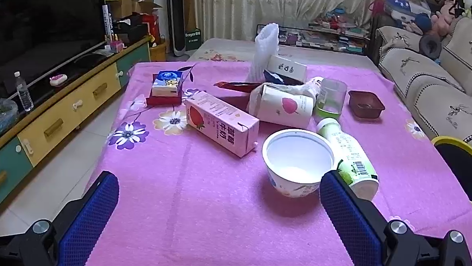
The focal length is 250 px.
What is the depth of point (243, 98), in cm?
47.9
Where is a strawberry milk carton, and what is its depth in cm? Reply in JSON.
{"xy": [221, 125], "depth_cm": 34.5}
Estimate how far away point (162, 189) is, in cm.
29.5
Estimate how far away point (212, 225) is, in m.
0.25
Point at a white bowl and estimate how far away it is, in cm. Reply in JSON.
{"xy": [298, 163], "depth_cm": 29.5}
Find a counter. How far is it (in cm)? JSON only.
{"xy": [218, 224], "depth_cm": 25.3}
